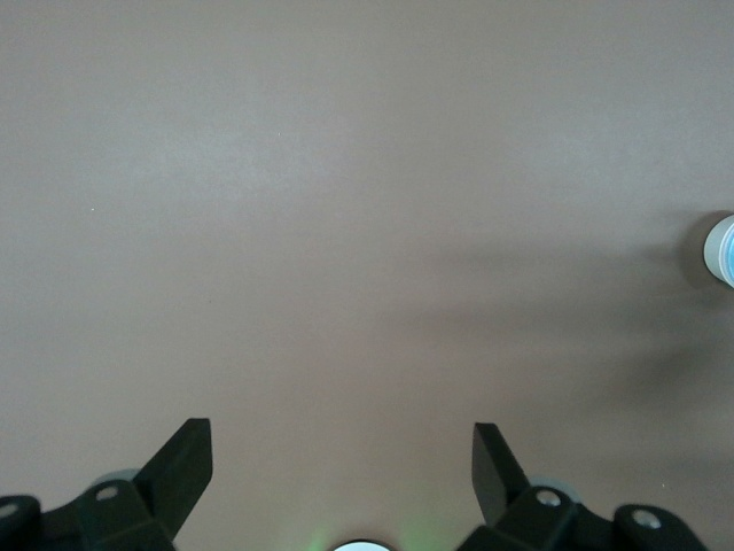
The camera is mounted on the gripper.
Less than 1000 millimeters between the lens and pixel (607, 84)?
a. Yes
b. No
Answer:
a
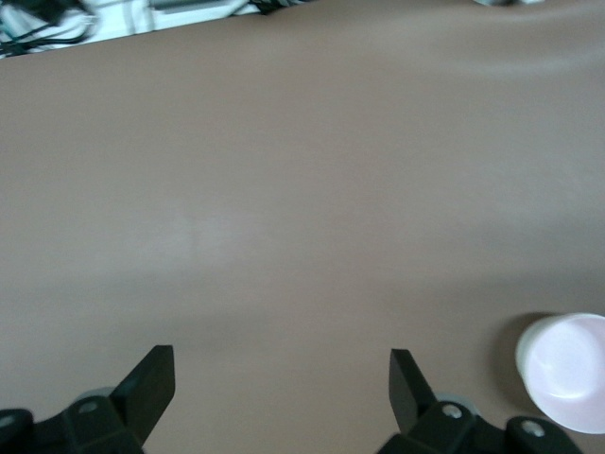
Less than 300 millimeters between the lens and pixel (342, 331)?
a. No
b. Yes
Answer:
a
